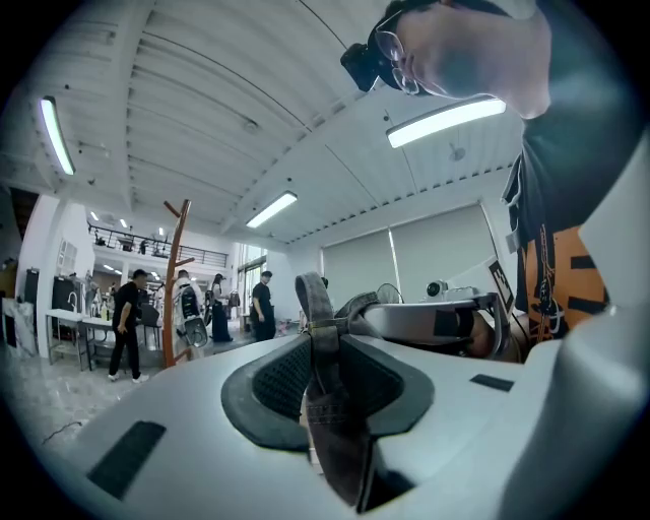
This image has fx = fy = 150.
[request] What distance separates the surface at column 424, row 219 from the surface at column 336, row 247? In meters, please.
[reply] Roughly 2.013 m.
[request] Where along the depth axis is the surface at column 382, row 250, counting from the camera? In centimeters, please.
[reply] Roughly 304.3 cm.
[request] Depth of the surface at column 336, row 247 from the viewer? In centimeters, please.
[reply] Roughly 370.8 cm.
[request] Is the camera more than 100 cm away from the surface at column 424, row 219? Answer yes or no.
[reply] Yes.
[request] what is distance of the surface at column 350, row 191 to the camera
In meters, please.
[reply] Roughly 2.416 m.
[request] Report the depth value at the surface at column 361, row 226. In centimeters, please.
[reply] Roughly 320.6 cm.
